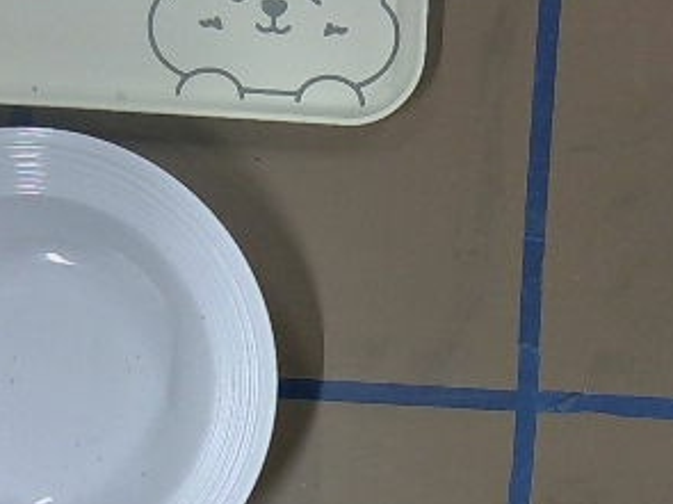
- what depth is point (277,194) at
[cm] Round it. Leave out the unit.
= 50
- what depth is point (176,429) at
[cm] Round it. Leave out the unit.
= 49
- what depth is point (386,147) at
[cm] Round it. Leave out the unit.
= 50
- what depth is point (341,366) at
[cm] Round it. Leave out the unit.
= 50
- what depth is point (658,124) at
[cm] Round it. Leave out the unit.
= 49
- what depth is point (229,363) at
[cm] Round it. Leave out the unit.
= 47
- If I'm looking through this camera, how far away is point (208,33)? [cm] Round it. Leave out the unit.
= 50
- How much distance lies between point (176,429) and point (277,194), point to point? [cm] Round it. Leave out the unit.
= 12
